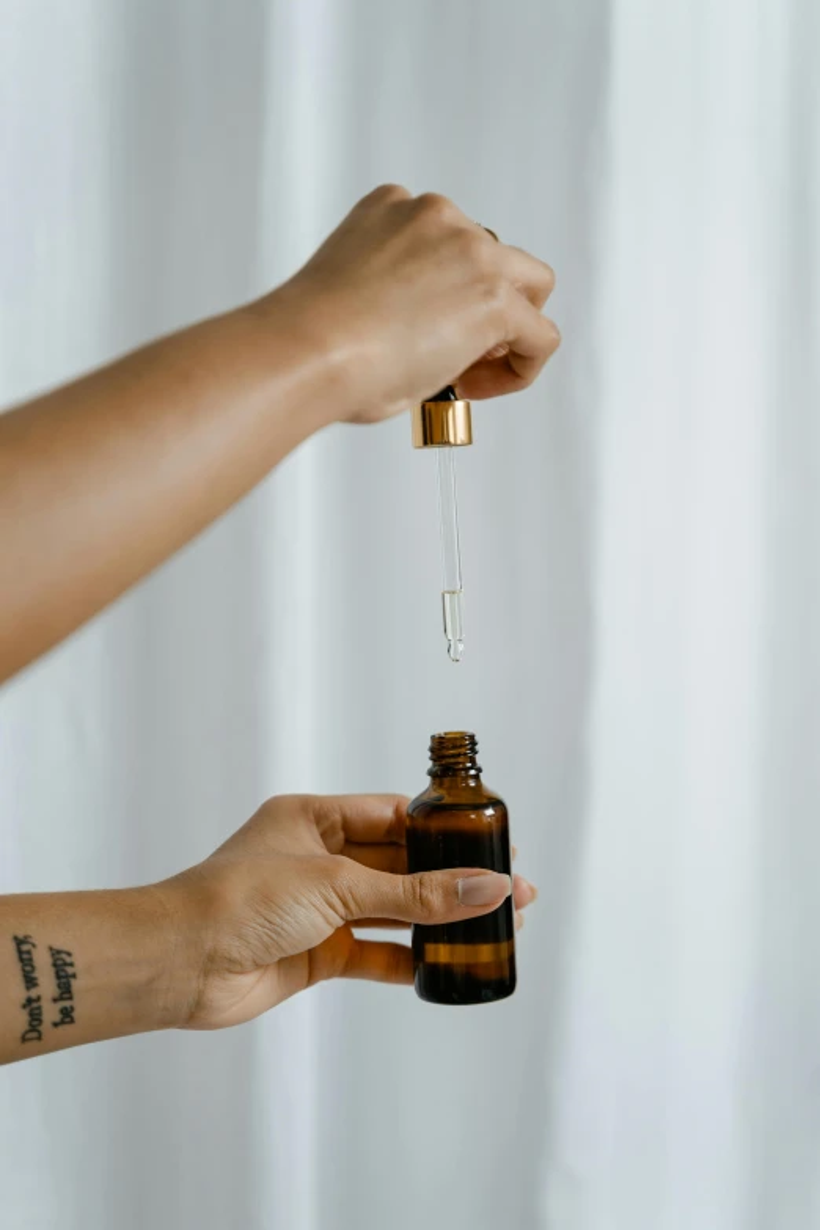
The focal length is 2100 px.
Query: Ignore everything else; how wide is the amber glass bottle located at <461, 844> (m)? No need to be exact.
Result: 0.03 m
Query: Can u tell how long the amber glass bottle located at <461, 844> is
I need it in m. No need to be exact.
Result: 0.09 m
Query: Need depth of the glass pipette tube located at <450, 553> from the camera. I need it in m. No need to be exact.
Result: 0.75 m
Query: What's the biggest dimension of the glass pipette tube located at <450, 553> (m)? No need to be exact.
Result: 0.08 m
